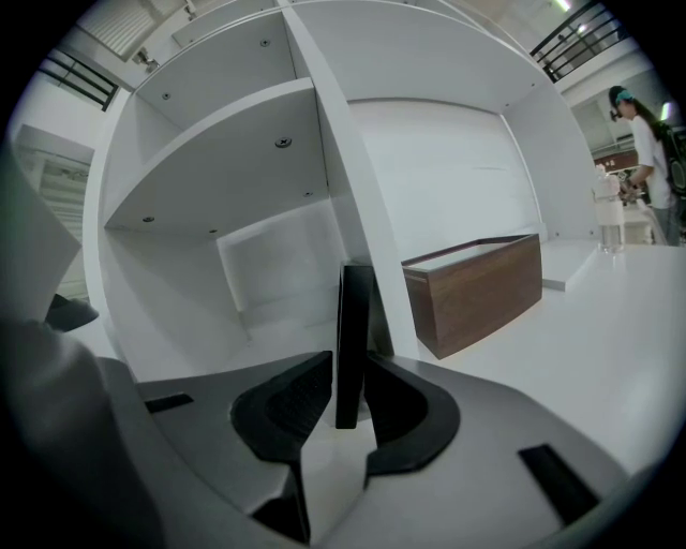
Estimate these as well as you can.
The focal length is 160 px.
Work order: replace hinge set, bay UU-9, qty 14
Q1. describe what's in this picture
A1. A gripper holds a thin black object upright in front of a white shelf unit, with a brown open-topped box to the right and a person in the background.

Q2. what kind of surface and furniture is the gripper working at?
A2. It's at a white desk or tabletop with white shelving, in a large indoor space.

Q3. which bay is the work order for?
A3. Bay UU-9

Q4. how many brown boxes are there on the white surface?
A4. There is one brown box.

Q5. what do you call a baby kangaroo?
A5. A joey

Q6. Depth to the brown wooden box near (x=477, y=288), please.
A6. The scene depth at the brown wooden box near (x=477, y=288) is 0.139 meters.

